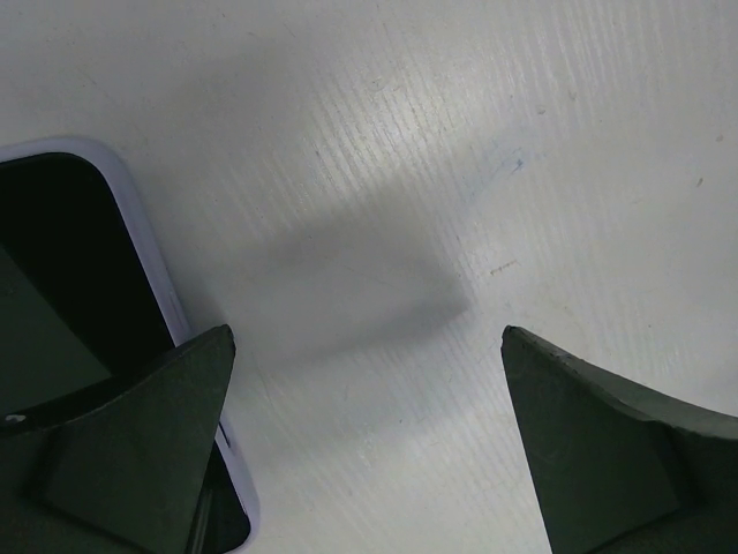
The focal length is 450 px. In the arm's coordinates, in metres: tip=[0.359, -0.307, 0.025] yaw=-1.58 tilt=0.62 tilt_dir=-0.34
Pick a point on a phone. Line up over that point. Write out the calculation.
Phone: pixel (69, 277)
Going straight down, the gripper lands at: (359, 324)
Gap right in the image: about -0.086 m
Gap up in the image: about 0.025 m
Image right, in the arm's axes = (cos(yaw), sin(yaw)) = (cos(-1.58), sin(-1.58)) = (-0.009, -1.000)
Image up, in the arm's axes = (-sin(yaw), cos(yaw)) = (1.000, -0.009)
Move = gap right * image right + gap up * image up = -0.086 * (-0.009, -1.000) + 0.025 * (1.000, -0.009) = (0.026, 0.086) m
Goal = tip + move = (0.359, -0.307) + (0.026, 0.086) = (0.385, -0.221) m
Length of the move = sqrt(0.026^2 + 0.086^2) = 0.090 m
Already lined up (within 0.02 m)? 0.090 >= 0.02, so no
